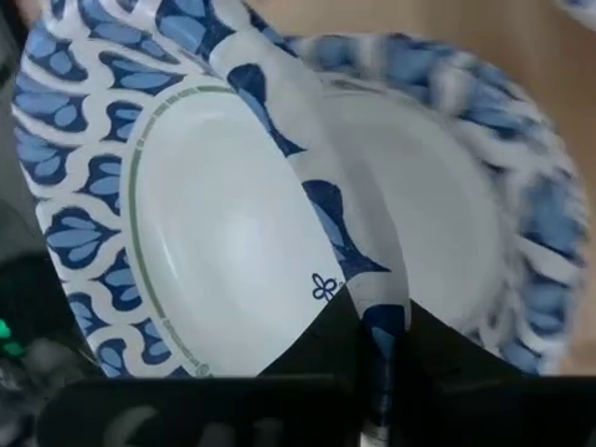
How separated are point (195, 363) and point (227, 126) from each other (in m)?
0.11

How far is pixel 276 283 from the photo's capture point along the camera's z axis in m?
0.16

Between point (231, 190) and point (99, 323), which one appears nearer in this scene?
point (231, 190)

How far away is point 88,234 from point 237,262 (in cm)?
6.9

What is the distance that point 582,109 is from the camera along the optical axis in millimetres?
164

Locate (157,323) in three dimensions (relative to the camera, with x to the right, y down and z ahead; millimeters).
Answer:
(-64, 46, 189)

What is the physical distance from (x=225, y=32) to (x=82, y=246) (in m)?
0.13

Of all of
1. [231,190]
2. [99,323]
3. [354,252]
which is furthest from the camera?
[99,323]

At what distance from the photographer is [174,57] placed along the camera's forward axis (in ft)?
0.46

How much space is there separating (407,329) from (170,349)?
0.477 feet

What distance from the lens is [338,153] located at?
7.9 centimetres

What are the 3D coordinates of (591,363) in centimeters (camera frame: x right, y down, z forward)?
(15.2, 7.3, 19.5)

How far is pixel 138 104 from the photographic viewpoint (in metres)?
0.16

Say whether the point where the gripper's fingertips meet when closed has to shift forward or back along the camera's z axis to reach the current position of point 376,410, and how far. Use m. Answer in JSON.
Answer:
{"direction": "back", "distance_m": 0.029}

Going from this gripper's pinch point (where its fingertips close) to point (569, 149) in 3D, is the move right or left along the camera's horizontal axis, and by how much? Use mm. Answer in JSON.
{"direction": "right", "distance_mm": 104}

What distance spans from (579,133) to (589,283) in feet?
0.24

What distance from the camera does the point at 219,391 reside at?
35mm

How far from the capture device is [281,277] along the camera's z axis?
6.14 inches

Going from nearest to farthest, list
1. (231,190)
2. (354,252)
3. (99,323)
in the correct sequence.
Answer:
1. (354,252)
2. (231,190)
3. (99,323)

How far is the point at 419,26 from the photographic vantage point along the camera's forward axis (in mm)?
189

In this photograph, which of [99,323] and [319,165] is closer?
[319,165]

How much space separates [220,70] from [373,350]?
0.07m

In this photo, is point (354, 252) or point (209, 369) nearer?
point (354, 252)

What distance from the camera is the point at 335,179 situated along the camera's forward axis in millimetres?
78

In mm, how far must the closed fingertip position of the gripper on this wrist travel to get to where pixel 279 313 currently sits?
62

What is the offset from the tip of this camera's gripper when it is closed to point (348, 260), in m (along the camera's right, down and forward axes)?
(-0.008, -0.013, -0.031)

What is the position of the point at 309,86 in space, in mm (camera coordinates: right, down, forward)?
(3, -28, 82)
